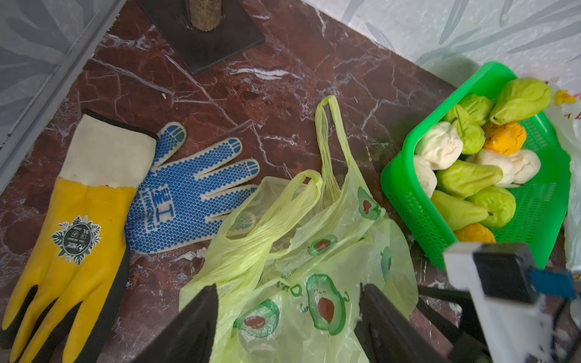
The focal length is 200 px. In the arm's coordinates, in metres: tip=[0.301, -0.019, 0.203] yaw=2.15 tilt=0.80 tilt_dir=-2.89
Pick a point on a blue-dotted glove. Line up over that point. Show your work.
Blue-dotted glove: at (186, 195)
Where the gripper would land: (250, 266)
Error right in the image ≈ -0.079 m
Error up in the image ≈ 0.079 m
Image right, in the arm's axes = (cos(yaw), sin(yaw)) = (cos(2.15), sin(2.15)) = (-0.547, 0.837)
Image up, in the arm's axes = (-sin(yaw), cos(yaw)) = (-0.837, -0.547)
Move = error right * image right + error up * image up = -0.079 * (-0.547, 0.837) + 0.079 * (-0.837, -0.547) = (-0.023, -0.109) m
New position = tip + move = (0.301, -0.019) + (-0.023, -0.109) = (0.278, -0.128) m
Distance to move = sqrt((-0.023)^2 + (-0.109)^2) = 0.111 m
Lined up to begin with (within 0.02 m)? 0.111 >= 0.02, so no
